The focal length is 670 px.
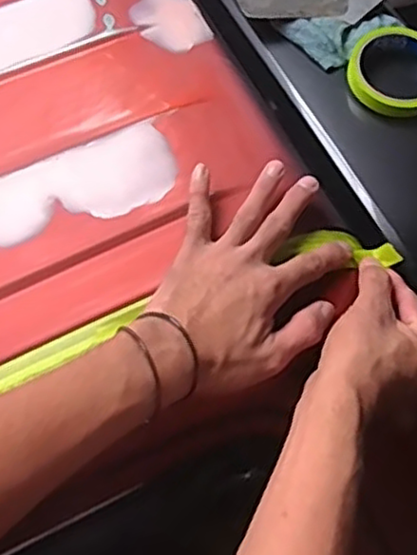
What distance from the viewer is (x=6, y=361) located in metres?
0.551

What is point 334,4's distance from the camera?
2.095ft

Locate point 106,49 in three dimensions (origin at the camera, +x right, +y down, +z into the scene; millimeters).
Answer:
(-103, -228, 663)

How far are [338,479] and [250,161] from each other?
11.10 inches

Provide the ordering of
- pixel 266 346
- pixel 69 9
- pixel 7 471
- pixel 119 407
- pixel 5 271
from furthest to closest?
1. pixel 69 9
2. pixel 5 271
3. pixel 266 346
4. pixel 119 407
5. pixel 7 471

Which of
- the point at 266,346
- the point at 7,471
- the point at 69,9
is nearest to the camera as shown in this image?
the point at 7,471

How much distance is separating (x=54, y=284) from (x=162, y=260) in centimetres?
8.7

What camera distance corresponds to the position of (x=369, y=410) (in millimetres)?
475

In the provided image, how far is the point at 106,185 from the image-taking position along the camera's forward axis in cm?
59.2

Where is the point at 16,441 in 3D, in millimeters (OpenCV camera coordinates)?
(-100, 83, 401)

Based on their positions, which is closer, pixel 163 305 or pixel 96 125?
pixel 163 305

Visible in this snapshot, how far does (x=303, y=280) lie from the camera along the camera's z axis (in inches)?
20.47

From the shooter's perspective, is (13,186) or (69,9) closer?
(13,186)

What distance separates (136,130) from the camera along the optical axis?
613 millimetres

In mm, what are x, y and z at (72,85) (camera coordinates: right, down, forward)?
(-130, -184, 642)

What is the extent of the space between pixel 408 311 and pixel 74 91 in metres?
0.366

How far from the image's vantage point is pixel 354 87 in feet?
1.979

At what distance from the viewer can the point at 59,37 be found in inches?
26.58

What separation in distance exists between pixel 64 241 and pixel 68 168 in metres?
0.069

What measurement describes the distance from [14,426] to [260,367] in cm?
17.2

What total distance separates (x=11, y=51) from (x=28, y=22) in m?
0.044

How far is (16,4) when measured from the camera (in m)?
0.710
